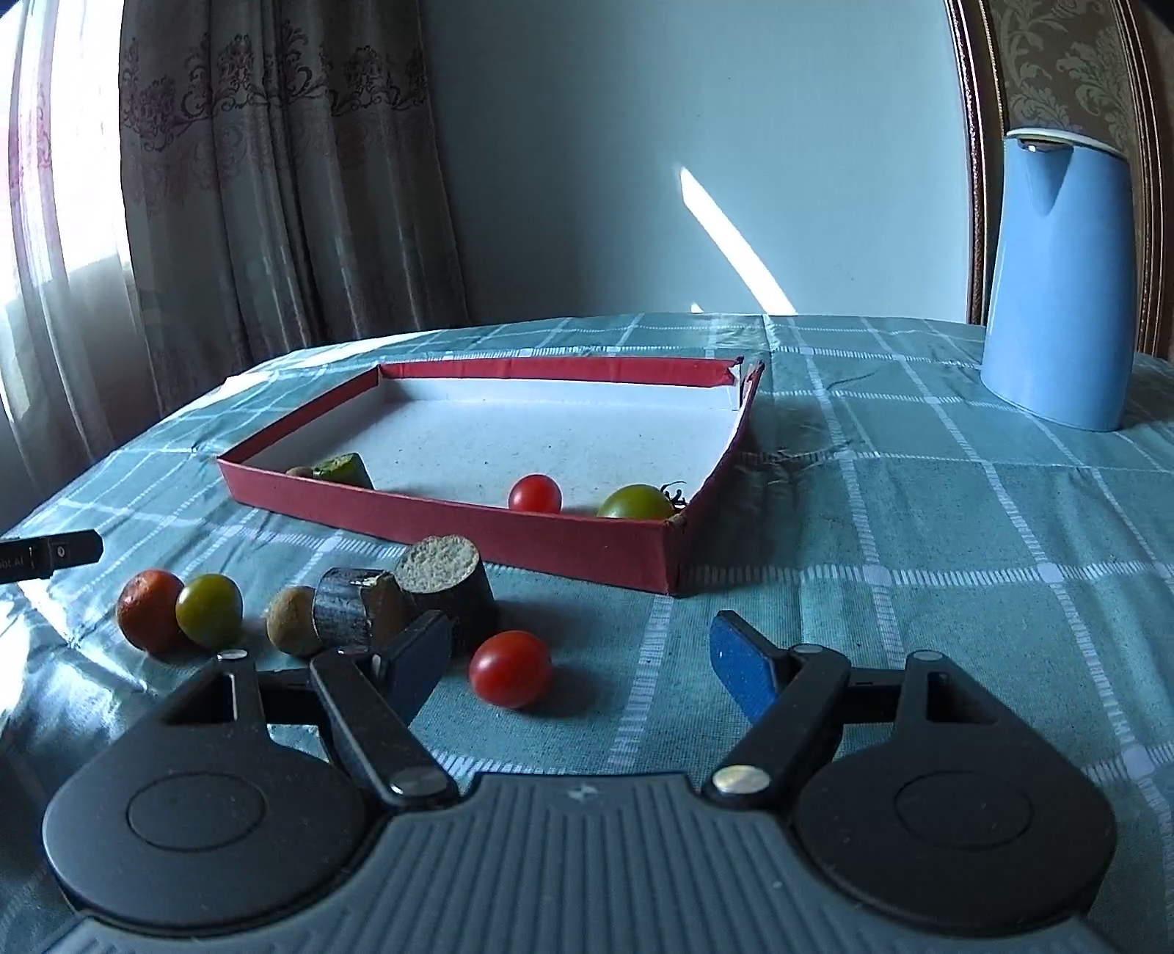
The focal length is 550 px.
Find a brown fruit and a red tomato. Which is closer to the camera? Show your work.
Brown fruit: at (148, 597), depth ≈ 19.6 cm
Red tomato: at (511, 667), depth ≈ 16.5 cm
Compare the depths: 16.5 < 19.6
Answer: red tomato
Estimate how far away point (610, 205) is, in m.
1.088
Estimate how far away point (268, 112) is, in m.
0.777
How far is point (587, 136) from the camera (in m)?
1.026
